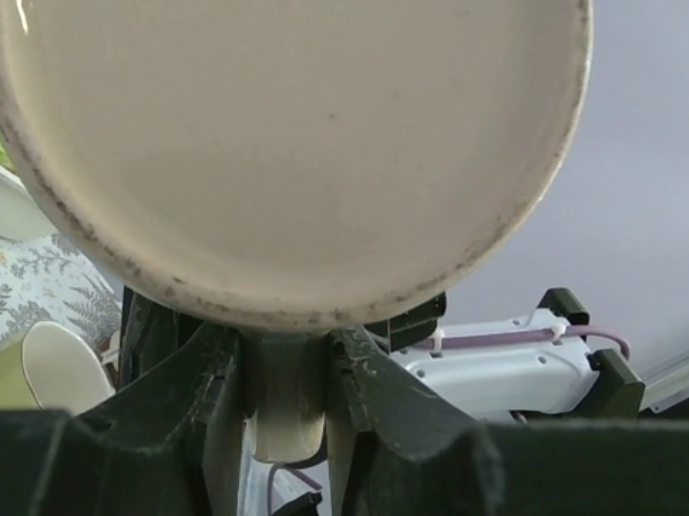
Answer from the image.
closer: the mug at <283, 101> or point <516, 272>: The mug at <283, 101>
viewer distance to point <219, 330>: 116 mm
which nearer point <642, 457> or point <231, 61>: Point <642, 457>
